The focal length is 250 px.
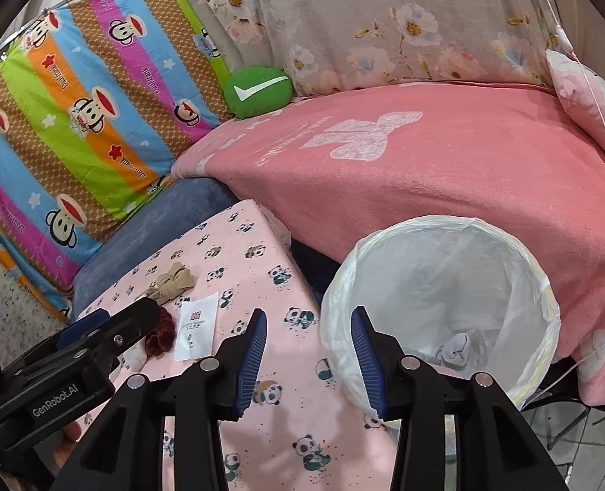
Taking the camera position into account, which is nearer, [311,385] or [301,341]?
[311,385]

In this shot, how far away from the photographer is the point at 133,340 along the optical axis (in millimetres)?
102

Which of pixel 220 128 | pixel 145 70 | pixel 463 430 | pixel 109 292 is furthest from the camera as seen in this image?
pixel 220 128

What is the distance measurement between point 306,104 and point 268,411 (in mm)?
1036

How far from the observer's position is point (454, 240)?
0.923 ft

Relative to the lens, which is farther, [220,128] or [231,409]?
[220,128]

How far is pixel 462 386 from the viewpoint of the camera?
0.214 feet

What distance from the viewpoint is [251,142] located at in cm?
73.6

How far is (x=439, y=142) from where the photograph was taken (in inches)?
14.57

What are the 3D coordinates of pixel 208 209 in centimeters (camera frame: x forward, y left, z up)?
(80.9, 31.7, 12.3)

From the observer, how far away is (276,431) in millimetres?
182

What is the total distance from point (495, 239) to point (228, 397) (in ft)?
1.00

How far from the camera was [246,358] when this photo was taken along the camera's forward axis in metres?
0.09

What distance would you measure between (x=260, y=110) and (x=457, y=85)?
889mm

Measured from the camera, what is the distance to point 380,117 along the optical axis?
1.766 ft

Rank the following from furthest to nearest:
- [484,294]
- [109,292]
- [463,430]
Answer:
[109,292] > [484,294] > [463,430]

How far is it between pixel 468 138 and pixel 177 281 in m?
0.55

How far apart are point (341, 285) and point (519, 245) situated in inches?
8.33

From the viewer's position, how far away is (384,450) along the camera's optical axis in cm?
14.1

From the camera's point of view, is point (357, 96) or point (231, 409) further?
point (357, 96)

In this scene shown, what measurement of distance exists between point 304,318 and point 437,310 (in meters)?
0.25

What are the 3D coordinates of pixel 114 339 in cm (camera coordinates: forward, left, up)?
(8.9, 8.9, -4.3)

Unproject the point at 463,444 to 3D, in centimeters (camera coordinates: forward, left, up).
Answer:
(4.8, -5.0, -6.2)
